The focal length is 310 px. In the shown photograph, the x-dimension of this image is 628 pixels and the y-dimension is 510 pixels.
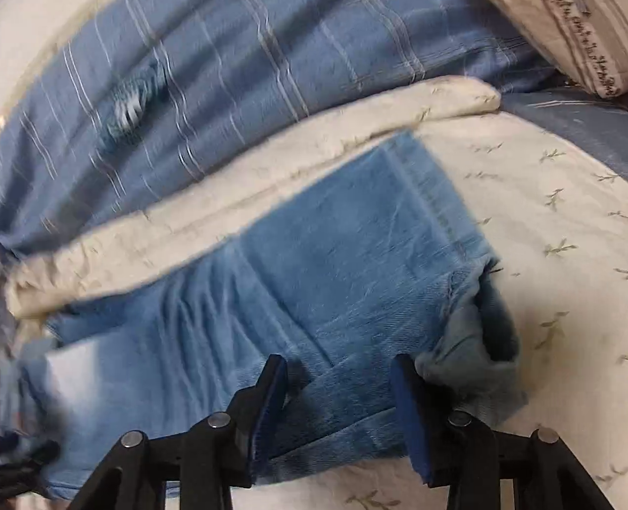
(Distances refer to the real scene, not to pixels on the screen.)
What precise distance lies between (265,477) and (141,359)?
0.116 meters

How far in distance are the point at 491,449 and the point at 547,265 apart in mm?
112

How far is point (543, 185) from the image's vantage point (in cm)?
16.0

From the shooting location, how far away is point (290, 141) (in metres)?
0.338

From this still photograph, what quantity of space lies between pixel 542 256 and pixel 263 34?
1.339 feet

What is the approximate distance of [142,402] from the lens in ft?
0.537

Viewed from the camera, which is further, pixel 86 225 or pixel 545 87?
pixel 86 225

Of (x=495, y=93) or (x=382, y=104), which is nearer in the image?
(x=495, y=93)

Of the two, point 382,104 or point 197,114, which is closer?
point 382,104

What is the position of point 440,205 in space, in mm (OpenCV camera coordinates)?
(61, -25, 139)

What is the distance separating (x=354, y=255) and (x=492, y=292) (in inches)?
2.74

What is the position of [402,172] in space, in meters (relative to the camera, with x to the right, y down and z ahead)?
(0.046, -0.044, 0.152)

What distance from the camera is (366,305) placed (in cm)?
13.5

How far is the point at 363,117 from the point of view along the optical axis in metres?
0.286

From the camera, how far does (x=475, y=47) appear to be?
0.304 meters

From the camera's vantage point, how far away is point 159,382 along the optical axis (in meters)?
0.163

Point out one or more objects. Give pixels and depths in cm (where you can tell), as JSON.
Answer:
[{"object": "striped pillow", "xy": [580, 7]}, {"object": "hems", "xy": [476, 343], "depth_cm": 9.3}, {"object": "jeans", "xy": [332, 269], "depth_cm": 15.4}]

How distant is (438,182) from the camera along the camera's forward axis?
14.2 cm
